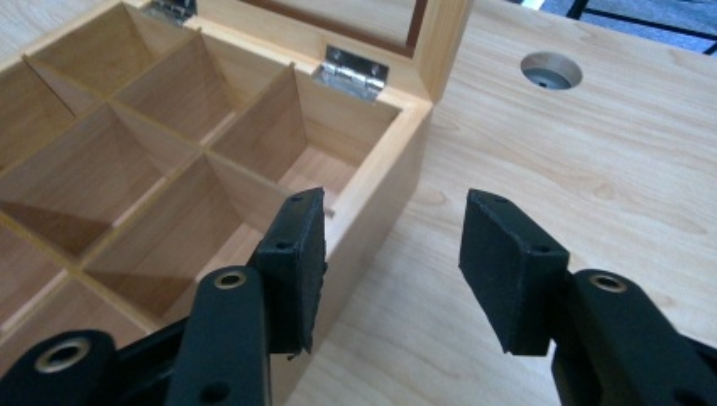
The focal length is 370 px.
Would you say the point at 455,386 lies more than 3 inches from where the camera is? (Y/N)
Y
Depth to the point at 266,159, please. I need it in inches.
Approx. 8.6 inches
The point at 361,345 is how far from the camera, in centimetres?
Approx. 19.1 centimetres
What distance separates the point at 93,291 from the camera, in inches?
Approx. 5.5 inches
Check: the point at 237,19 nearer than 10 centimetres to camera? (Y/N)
N
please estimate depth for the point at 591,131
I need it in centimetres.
Approx. 26.8 centimetres
